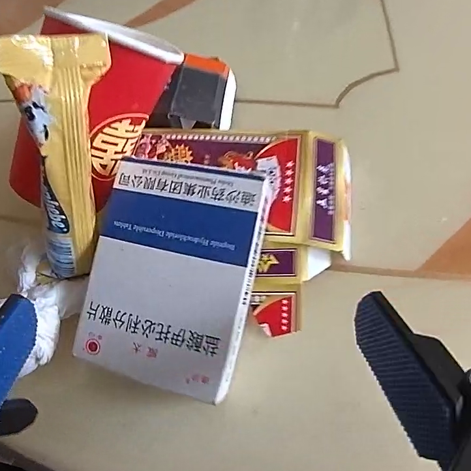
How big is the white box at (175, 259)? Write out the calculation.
Actual size ≈ 8.4 cm
Edge pixels: (148, 385), (197, 166)
Apparent size = √((197 − 148)² + (385 − 166)²) = 224 px
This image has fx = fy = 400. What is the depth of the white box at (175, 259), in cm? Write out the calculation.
Distance from the camera = focal length × actual size ÷ apparent size = 400 × 8.4 ÷ 224 = 15.0 cm
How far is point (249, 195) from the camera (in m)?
0.143
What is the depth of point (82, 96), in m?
0.129
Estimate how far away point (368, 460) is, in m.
0.115
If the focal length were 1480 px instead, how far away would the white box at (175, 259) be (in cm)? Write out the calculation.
Distance from the camera = focal length × actual size ÷ apparent size = 1480 × 8.4 ÷ 224 = 55.5 cm
